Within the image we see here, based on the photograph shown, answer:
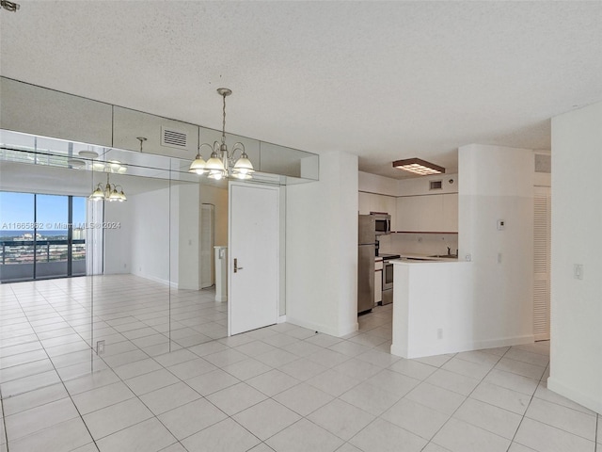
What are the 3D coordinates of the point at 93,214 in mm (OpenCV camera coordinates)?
(-2434, -138, 3656)

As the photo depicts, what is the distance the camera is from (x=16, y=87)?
98.6 inches

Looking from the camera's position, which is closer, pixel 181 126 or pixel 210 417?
pixel 210 417

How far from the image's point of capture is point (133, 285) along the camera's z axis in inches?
160

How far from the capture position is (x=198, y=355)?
387 cm

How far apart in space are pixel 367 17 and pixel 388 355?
364 cm

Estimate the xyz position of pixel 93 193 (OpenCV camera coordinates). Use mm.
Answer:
(-2342, -366, 3518)

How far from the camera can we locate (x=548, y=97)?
2721 millimetres

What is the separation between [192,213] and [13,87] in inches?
98.3

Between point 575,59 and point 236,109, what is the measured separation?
2.67 m

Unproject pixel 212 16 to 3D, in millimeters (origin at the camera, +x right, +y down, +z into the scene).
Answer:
(-489, -1151, 1713)

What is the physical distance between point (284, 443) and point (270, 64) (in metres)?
2.74

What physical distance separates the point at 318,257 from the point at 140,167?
8.98 ft

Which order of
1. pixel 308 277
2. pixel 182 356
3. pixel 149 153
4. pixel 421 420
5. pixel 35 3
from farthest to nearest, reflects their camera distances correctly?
pixel 308 277
pixel 182 356
pixel 149 153
pixel 421 420
pixel 35 3

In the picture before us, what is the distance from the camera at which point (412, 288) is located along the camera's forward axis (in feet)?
12.7

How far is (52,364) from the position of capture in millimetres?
3277

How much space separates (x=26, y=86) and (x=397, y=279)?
13.8 ft

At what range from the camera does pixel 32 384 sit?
3.03m

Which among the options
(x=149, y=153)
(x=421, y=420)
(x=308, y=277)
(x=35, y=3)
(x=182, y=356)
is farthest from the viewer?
(x=308, y=277)

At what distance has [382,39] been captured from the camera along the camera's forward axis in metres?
1.89

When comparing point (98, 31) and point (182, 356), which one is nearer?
point (98, 31)

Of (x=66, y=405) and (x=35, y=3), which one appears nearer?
(x=35, y=3)

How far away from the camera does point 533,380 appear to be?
3279mm
